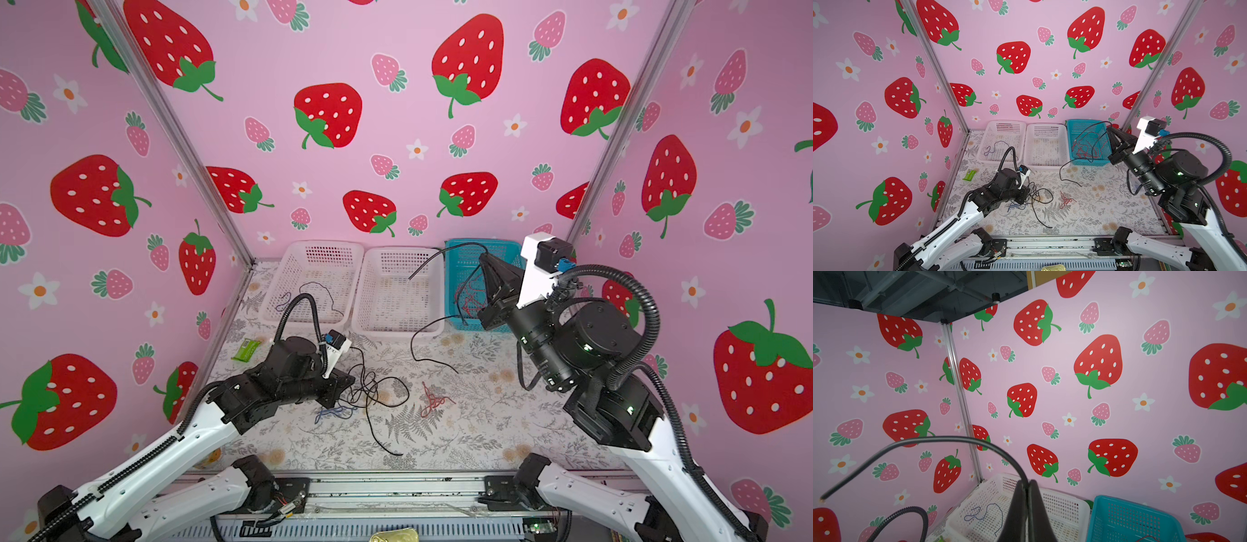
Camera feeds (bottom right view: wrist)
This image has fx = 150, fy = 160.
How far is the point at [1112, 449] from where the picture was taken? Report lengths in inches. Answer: 24.7
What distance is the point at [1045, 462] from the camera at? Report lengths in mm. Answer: 799
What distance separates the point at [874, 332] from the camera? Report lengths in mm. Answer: 614
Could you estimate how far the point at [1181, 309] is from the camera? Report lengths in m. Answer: 0.444
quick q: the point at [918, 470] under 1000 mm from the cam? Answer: yes
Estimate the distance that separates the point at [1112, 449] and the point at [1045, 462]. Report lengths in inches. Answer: 12.9
